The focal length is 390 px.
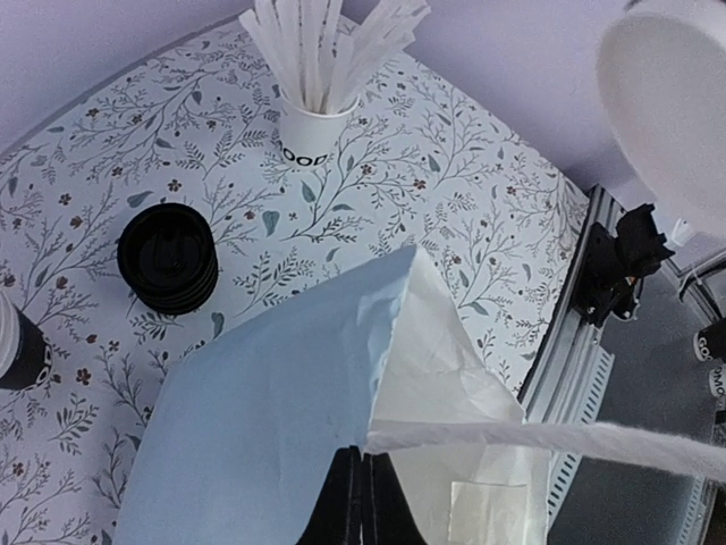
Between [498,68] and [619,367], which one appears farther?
[498,68]

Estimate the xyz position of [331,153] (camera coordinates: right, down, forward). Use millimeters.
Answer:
(-36, -148, 492)

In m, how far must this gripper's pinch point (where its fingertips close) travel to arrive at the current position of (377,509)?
0.030

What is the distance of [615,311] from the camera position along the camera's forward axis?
525 mm

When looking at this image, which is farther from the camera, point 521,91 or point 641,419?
point 521,91

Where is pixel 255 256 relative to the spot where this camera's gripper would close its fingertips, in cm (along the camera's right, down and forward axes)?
(-11.2, -6.4, 31.1)

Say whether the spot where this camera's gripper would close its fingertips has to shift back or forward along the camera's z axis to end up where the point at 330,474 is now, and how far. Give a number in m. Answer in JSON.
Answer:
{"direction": "back", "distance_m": 0.017}

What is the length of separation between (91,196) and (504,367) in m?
0.532

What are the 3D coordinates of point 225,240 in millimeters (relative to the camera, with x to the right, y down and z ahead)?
(-146, -29, 403)

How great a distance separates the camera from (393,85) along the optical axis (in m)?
0.592

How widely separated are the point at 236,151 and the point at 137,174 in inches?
5.00

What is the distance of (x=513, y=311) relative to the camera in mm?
469

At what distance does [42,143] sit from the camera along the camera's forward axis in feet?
1.246

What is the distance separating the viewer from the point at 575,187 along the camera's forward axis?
0.625 m

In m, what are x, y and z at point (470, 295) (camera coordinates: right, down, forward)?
(0.135, 0.035, 0.461)

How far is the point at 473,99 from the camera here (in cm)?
69.5

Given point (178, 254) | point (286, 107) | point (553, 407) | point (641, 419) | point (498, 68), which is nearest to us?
point (178, 254)

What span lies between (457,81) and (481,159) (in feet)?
0.745

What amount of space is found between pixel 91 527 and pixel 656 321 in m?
0.858

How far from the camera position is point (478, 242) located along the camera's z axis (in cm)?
49.9

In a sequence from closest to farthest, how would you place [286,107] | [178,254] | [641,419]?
[178,254], [286,107], [641,419]

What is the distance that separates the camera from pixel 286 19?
281mm

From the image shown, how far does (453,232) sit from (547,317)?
17.6 cm

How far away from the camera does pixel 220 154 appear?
1.463ft

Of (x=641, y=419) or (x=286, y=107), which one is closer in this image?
(x=286, y=107)

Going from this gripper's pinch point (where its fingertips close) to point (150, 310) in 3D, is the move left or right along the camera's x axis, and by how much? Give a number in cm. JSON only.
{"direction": "left", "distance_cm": 21.0}

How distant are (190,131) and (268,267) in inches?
8.63
